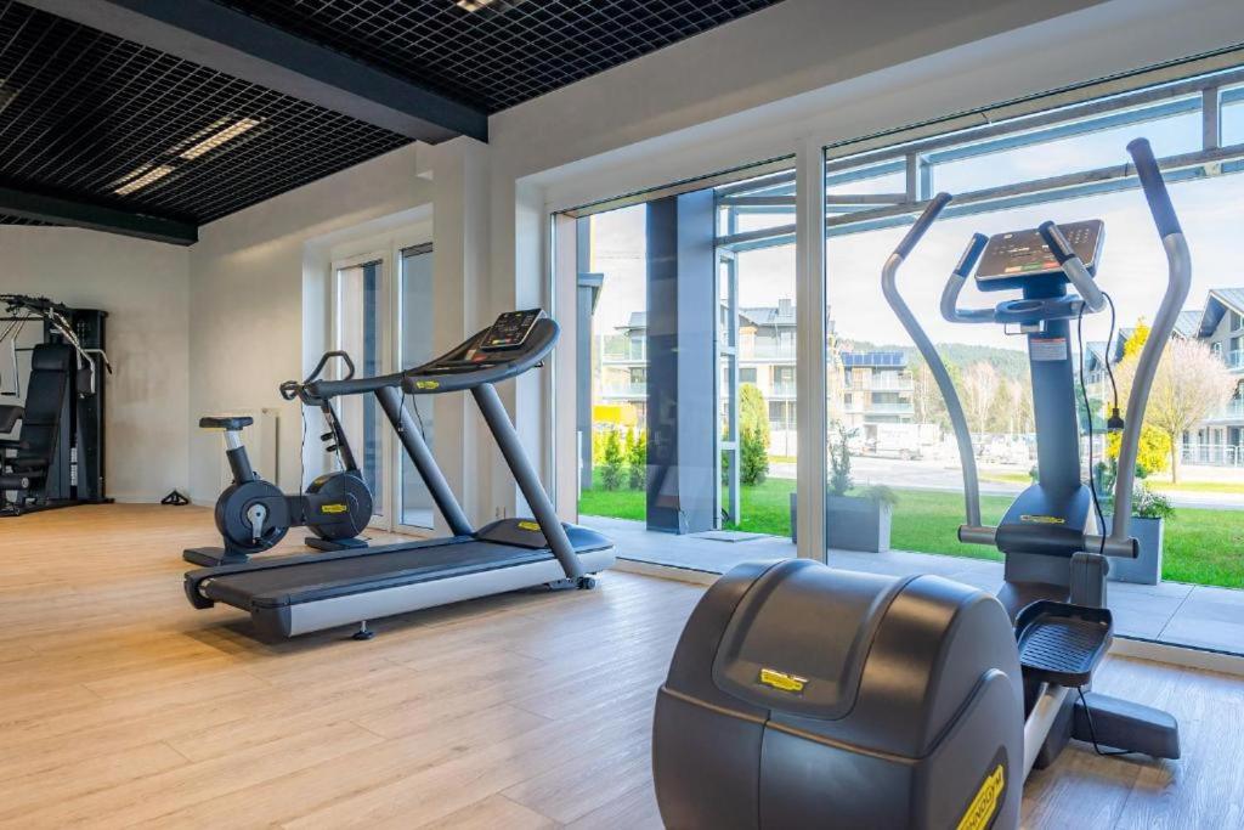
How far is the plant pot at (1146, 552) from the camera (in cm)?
341.4
